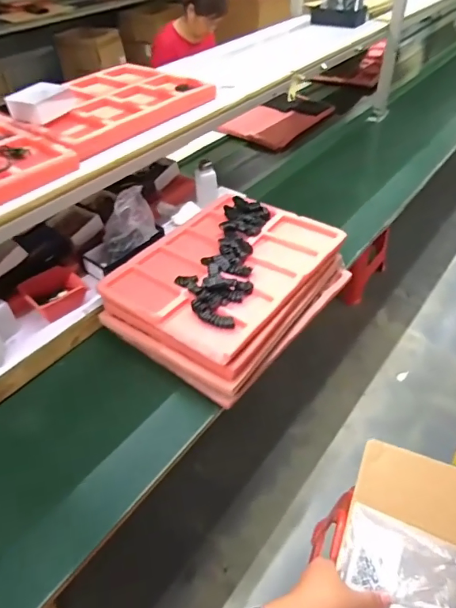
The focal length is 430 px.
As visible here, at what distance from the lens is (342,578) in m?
0.51

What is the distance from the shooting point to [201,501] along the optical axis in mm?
1363

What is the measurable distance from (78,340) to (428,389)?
1.40m

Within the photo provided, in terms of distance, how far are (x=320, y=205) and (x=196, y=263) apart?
0.98 metres

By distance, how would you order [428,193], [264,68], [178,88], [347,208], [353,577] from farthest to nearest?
[428,193], [347,208], [264,68], [178,88], [353,577]

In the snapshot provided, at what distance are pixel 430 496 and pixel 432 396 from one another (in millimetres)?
1260

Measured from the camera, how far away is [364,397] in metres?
1.68

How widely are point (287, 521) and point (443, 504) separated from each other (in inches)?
37.70

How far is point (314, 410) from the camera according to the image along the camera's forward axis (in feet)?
5.43

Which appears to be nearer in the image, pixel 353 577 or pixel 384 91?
pixel 353 577

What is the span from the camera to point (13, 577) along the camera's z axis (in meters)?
1.01

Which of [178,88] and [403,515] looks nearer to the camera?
[403,515]

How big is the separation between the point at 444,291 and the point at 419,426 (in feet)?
2.55

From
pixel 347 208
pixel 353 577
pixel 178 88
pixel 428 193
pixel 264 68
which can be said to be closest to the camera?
pixel 353 577

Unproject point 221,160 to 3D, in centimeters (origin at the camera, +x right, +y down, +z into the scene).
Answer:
(-2.4, -57.4, 171.9)

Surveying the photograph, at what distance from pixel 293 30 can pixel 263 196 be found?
0.64 m

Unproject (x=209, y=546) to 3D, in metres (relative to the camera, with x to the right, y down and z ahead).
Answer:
(-0.056, 0.745, 1.320)

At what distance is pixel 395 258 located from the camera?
7.022ft

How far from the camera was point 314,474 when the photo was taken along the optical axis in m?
1.50

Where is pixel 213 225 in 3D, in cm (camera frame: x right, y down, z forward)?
(-3.6, -20.1, 110.7)

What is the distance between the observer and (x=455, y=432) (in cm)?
158.1

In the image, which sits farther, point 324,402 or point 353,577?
point 324,402

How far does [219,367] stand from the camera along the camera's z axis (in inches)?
32.26
